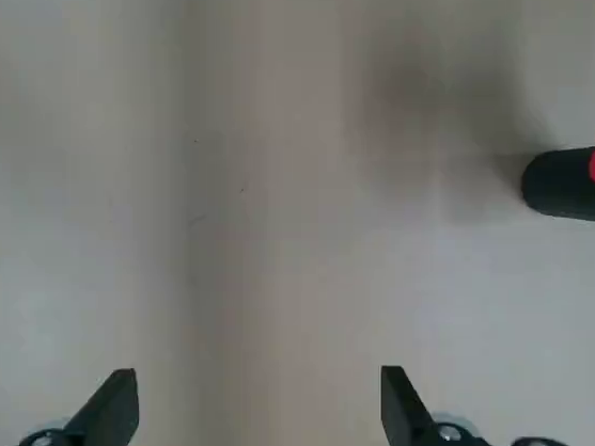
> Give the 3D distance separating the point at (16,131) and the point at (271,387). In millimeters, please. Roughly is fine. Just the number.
540
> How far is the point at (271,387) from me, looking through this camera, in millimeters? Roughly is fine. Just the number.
638
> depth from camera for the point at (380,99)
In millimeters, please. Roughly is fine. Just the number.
601
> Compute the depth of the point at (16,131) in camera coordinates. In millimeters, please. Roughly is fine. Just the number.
588
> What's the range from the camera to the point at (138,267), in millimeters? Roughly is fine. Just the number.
613
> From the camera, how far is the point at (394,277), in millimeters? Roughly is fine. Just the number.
627
